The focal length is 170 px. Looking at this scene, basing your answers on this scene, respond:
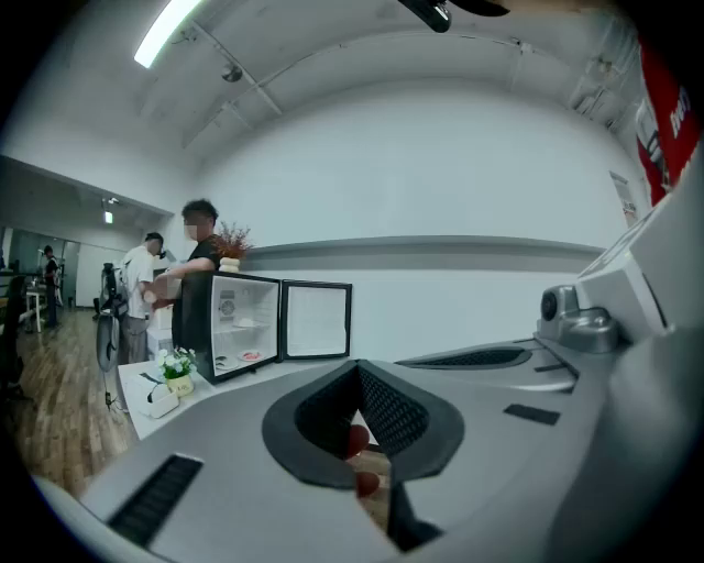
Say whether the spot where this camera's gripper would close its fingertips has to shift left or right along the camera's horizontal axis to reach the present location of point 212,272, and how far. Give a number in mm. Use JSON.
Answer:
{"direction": "left", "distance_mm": 579}

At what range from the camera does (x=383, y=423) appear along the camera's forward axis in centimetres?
7.6

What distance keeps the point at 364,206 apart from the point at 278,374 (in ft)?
3.370

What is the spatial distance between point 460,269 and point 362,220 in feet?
2.031

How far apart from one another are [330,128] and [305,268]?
117.8 centimetres

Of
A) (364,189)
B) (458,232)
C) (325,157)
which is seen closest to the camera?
(458,232)

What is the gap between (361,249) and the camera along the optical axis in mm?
1043

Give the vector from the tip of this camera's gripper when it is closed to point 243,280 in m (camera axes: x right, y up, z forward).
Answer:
(-0.525, 0.049, 0.587)

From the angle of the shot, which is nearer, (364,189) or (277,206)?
(364,189)

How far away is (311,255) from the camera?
1162mm

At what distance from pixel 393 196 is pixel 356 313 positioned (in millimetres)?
730

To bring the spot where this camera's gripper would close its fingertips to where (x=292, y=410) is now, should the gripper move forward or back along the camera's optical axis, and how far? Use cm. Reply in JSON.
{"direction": "back", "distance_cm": 5.7}

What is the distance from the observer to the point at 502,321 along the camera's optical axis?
730 mm

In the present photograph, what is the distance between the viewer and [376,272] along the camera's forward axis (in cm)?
99.8

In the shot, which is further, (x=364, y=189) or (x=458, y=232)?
(x=364, y=189)

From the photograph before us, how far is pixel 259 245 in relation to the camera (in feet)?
3.770

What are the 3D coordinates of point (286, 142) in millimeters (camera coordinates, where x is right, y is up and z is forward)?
(-623, 1279, 1216)

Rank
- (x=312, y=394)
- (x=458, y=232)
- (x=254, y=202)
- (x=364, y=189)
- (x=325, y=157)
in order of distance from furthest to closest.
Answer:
(x=254, y=202) > (x=325, y=157) > (x=364, y=189) > (x=458, y=232) > (x=312, y=394)

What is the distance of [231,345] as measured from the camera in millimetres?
791

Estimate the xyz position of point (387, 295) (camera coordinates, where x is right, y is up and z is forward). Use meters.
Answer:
(0.201, -0.091, 0.965)

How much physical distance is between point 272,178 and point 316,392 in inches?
63.29

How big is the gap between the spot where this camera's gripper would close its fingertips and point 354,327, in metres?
0.939

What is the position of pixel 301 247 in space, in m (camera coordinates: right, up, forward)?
(-0.369, 0.228, 1.140)

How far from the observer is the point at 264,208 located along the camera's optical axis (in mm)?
1182

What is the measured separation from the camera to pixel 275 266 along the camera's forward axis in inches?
49.83

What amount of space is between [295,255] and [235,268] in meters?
0.501

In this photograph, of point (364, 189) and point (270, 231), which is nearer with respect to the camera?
point (364, 189)
